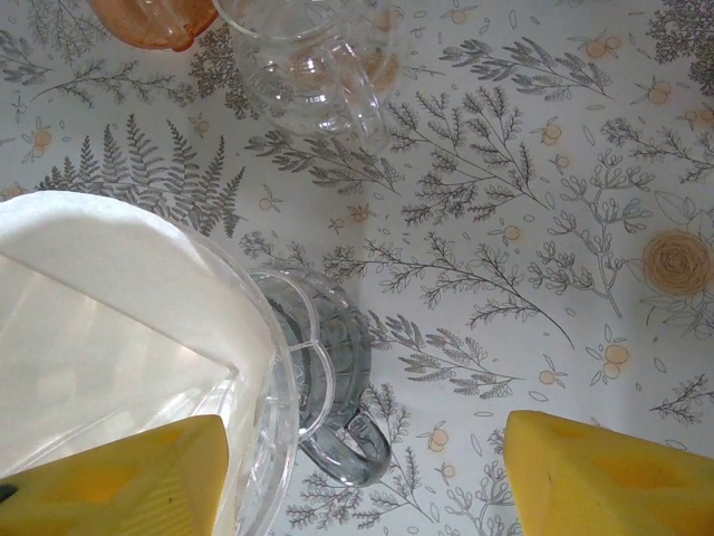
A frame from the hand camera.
**I want to know how far the spot at (368, 16) is from the camera. Report lengths in cm. Tell me briefly.**
The depth of the spot at (368, 16) is 29.5 centimeters.

**What's the camera's distance to the spot at (563, 53) (cm)? Answer in a sentence.**
From the lens, the spot at (563, 53) is about 27.6 centimeters away.

**Tell me the distance between the camera and the spot at (249, 95). Report lengths in cm. Answer in a sentence.**
The z-distance from the camera to the spot at (249, 95) is 30.1 centimeters.

**What's the straight distance from the spot at (239, 227) over to the spot at (249, 95) (cm)? Answer in a sentence.**
Measured point to point, the spot at (239, 227) and the spot at (249, 95) are 9.3 centimeters apart.

**Checking: how far is the spot at (299, 265) from my camera right now (cm)? Answer in a sentence.**
The picture puts the spot at (299, 265) at a depth of 28.5 centimeters.

